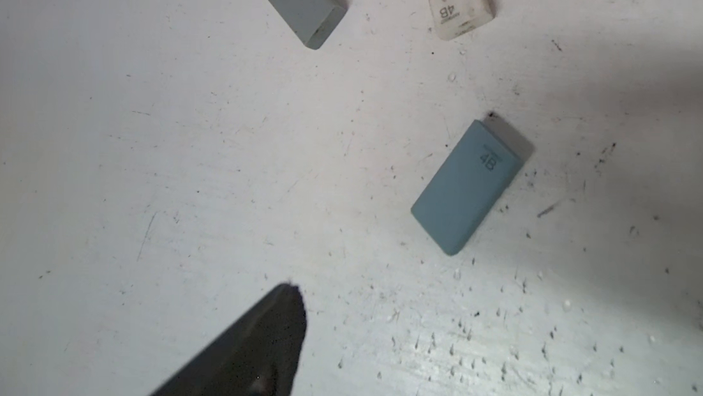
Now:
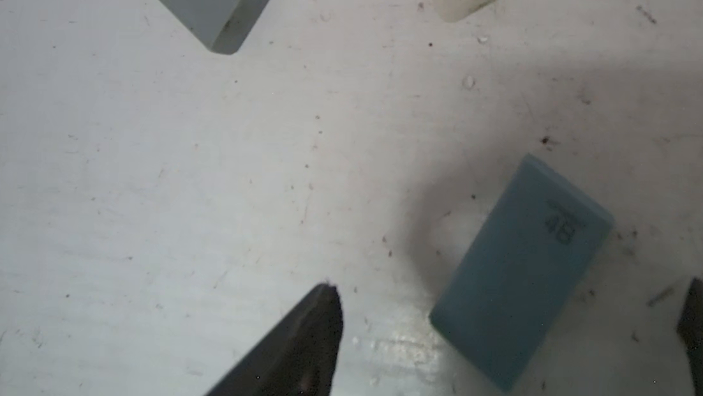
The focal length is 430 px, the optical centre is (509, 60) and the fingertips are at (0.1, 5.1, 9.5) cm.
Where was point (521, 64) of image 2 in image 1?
[483, 68]
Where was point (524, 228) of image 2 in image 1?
[469, 160]
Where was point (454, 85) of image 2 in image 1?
[443, 78]
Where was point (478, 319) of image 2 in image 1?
[438, 215]
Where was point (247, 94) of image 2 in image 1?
[322, 75]
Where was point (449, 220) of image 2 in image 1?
[430, 158]
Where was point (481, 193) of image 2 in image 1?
[451, 144]
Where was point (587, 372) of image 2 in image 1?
[499, 255]
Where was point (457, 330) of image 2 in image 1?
[425, 221]
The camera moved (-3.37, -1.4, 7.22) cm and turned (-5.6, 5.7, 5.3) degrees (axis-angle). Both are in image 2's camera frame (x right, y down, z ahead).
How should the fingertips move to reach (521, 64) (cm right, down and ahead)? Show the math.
Same point in image 1: (483, 68)
Lens distortion: small
With the camera's turn undone = (483, 68) rotated by (5.6, -5.7, -5.3) degrees = (438, 30)
Shift in x = 438 - 521 = -83 px
Pixels from centre = 438 - 509 = -71 px
Depth = (focal length · move right - pixels from centre · move ahead) / shift = (430 · (-3.37) - (-71) · 7.22) / (-83) = (-1449.1 - (-512.62)) / (-83) = -936.48 / (-83) = 11.3 cm
Right of the camera = (x - centre x) · depth / focal length = (521 - 509) · 11.3 / 430 = 0.3 cm
Down from the camera = (y - centre y) · depth / focal length = (64 - 60) · 11.3 / 430 = 0.1 cm
Offset = (right, down, depth) - fingertips = (0.3, 0.1, 11.3) - (0.1, 5.1, 9.5) = (0.2, -5.0, 1.8) cm
Is that point where the fingertips would close? no
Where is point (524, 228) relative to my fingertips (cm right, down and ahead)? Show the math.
Same point in image 1: (469, 160)
Lens distortion: small
With the camera's turn undone = (469, 160) rotated by (5.6, -5.7, -5.3) degrees = (434, 123)
Shift in y = 123 - 228 = -105 px
Pixels from centre = 123 - 60 = 63 px
Depth = (focal length · move down - pixels from centre · move ahead) / shift = (430 · (-1.4) - 63 · 7.22) / (-105) = (-602 - 454.86) / (-105) = -1056.86 / (-105) = 10.1 cm
Right of the camera ≈ 0.4 cm
Down from the camera ≈ 3.7 cm
Offset = (right, down, depth) - fingertips = (0.4, 3.7, 10.1) - (0.1, 5.1, 9.5) = (0.3, -1.4, 0.6) cm
Is that point where the fingertips would close? maybe
